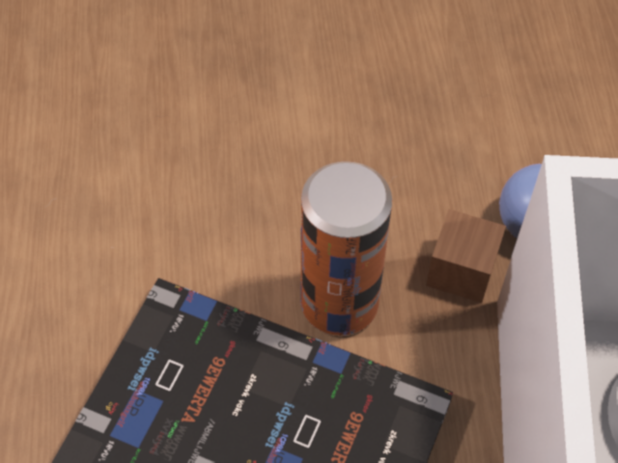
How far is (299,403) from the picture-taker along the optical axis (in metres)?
0.69

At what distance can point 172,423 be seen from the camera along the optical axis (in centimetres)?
68.7

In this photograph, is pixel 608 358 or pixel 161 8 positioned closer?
pixel 608 358

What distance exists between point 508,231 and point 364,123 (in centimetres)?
13.8

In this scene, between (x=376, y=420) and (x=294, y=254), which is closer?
(x=376, y=420)

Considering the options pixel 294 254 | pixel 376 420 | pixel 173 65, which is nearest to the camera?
pixel 376 420

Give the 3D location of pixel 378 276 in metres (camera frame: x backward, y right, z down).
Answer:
(-0.689, 0.043, 0.028)

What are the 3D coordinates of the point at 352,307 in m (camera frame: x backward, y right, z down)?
(-0.702, 0.028, 0.048)

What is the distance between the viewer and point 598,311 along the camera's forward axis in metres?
0.73

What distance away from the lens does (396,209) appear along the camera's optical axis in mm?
793

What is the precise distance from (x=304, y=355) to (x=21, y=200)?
0.24 meters

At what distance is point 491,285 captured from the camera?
0.76 m

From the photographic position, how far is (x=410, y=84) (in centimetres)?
85.5

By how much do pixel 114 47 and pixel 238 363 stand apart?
302 mm

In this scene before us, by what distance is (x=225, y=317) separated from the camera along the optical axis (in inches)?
28.63

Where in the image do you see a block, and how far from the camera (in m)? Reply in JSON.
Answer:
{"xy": [464, 256], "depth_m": 0.727}

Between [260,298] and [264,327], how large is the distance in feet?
0.11

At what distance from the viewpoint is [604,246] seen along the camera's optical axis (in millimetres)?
662
